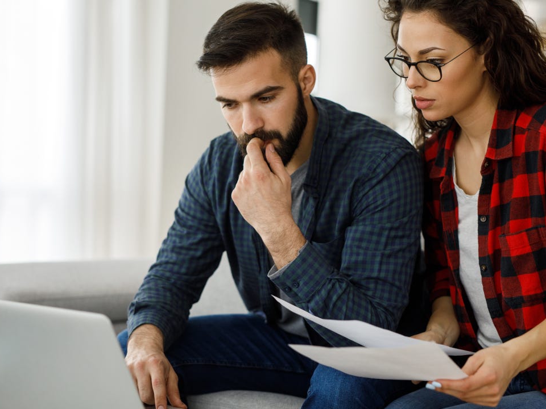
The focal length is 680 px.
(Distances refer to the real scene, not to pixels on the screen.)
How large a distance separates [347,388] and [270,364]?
0.34m

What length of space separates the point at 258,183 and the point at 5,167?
5.98 ft

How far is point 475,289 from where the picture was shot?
1.35 metres

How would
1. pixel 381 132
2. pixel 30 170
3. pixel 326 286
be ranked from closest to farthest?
pixel 326 286 → pixel 381 132 → pixel 30 170

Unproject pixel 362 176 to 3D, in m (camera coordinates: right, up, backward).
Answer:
(0.18, 0.06, -1.40)

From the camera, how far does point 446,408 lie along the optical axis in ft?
3.82

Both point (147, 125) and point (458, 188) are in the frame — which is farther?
point (147, 125)

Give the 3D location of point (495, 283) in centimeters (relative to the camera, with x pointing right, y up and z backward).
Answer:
(42, -15, -129)

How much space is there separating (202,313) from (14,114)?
4.62 ft

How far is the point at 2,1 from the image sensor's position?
2.70m

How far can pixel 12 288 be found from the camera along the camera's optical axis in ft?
5.44

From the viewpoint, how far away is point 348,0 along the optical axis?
252 centimetres

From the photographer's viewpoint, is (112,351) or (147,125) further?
(147,125)

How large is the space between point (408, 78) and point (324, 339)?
1.88 feet

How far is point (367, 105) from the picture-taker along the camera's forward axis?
2.53 meters

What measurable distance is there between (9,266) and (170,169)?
1.57 m

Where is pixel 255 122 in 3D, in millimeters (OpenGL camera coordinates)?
(-37, 170, -1400)

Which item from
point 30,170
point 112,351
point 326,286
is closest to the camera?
point 112,351

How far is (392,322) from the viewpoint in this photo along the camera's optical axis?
4.23 feet

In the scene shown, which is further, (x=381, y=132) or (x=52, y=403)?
(x=381, y=132)

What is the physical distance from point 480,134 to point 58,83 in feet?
6.82

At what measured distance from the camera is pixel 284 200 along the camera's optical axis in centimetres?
131

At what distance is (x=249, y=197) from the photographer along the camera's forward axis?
132 cm
